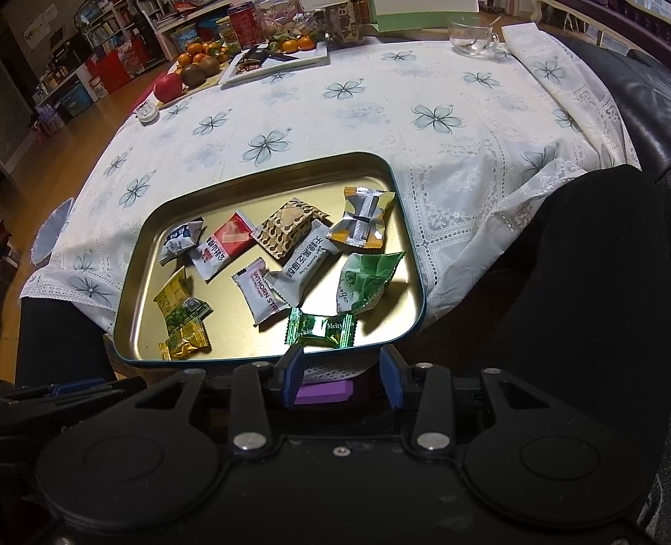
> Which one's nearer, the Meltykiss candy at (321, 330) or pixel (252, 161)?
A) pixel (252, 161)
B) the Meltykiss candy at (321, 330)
B
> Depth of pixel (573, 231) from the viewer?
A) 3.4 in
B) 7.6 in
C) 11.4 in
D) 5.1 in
B
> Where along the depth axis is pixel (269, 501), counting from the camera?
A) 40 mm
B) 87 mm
A
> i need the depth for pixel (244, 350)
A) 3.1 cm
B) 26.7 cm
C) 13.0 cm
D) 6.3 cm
B
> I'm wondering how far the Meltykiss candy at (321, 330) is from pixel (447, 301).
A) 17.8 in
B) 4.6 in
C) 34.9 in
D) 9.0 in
B
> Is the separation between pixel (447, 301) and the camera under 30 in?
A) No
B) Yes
B
